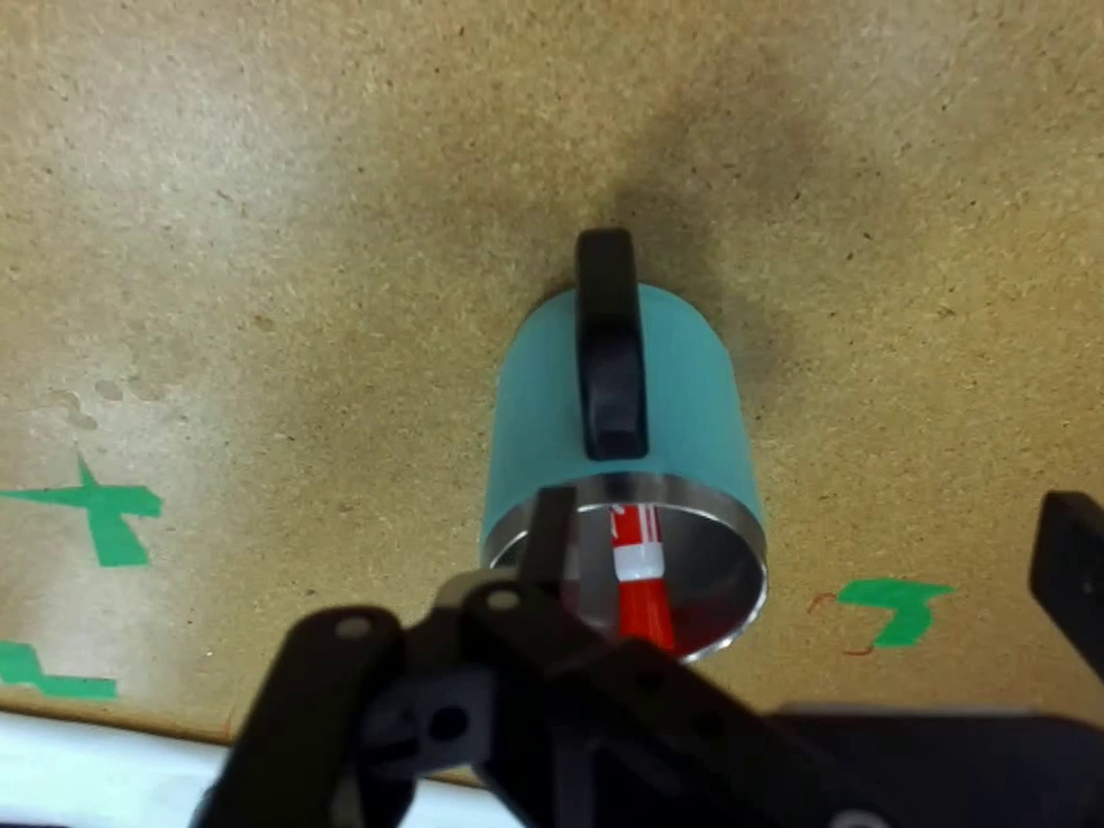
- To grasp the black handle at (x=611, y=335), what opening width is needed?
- Around 17 mm.
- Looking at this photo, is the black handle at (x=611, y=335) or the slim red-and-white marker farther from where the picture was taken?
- The slim red-and-white marker.
